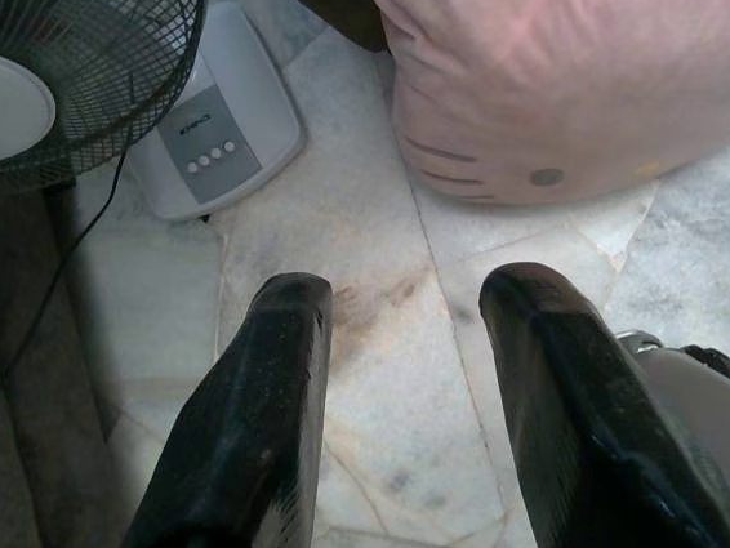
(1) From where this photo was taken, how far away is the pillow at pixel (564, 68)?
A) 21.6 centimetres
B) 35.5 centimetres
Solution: B)
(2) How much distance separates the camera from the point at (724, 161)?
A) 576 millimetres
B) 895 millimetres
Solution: A)
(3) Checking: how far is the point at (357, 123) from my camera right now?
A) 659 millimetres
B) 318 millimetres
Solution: A)
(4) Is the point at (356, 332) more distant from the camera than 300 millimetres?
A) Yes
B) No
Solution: A)
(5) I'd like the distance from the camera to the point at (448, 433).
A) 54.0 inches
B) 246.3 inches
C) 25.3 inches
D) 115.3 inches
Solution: C)
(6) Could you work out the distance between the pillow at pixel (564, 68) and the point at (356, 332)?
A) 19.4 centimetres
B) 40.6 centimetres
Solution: B)
